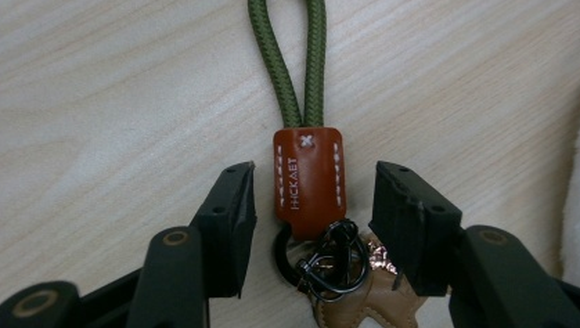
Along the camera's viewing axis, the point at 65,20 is 4.4 inches out.
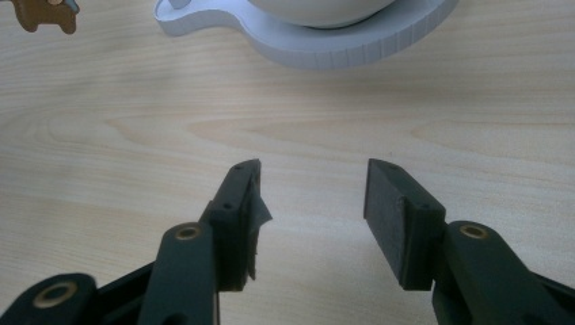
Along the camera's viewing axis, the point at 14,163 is 9.7 inches out.
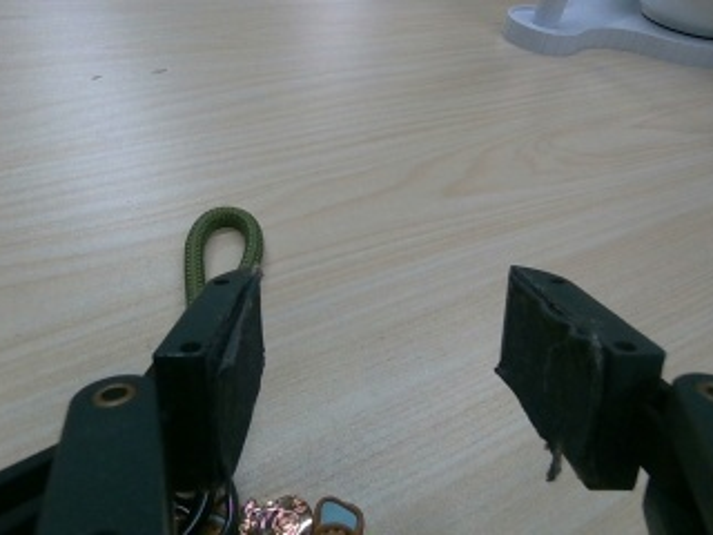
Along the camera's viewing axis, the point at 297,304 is 6.7 inches out.
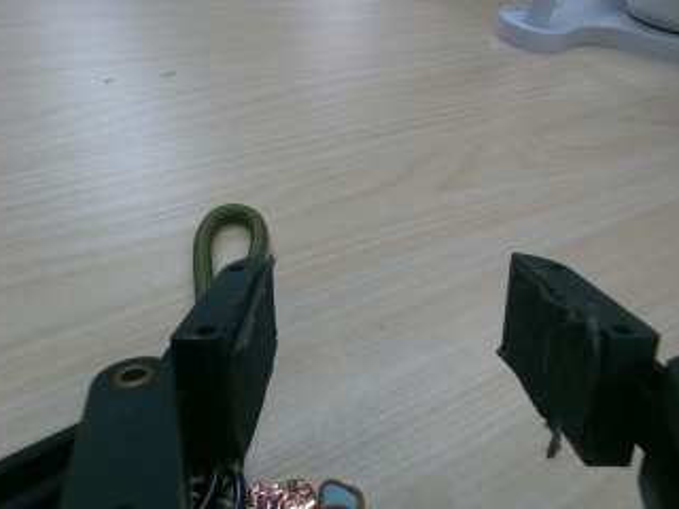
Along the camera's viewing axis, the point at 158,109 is 9.8 inches out.
